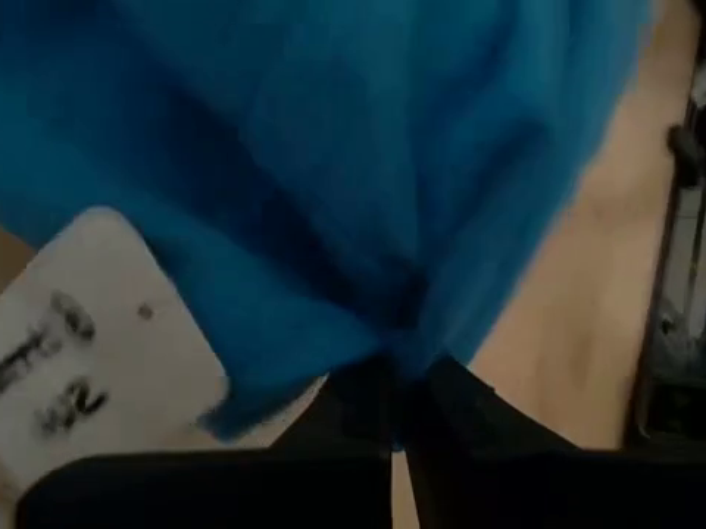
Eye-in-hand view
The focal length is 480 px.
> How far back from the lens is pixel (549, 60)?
around 10.6 centimeters
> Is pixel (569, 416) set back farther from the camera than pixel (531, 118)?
yes
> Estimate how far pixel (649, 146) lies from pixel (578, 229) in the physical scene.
around 14.3 centimeters
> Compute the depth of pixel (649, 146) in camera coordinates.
around 39.5 centimeters
